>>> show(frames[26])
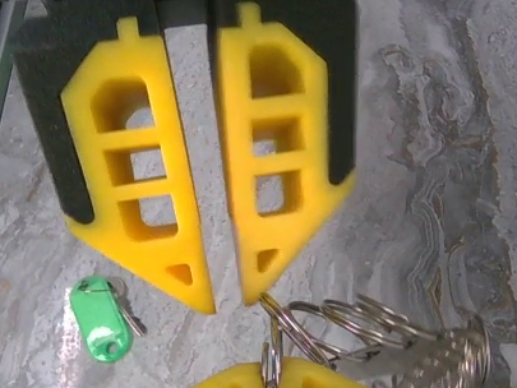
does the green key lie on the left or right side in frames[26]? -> left
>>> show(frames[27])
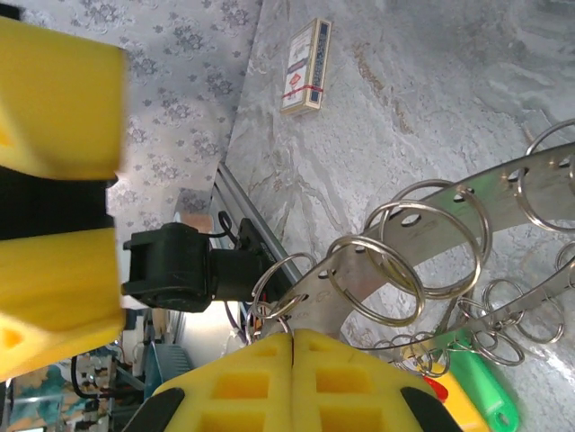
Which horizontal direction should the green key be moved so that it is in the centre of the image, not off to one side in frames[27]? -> left
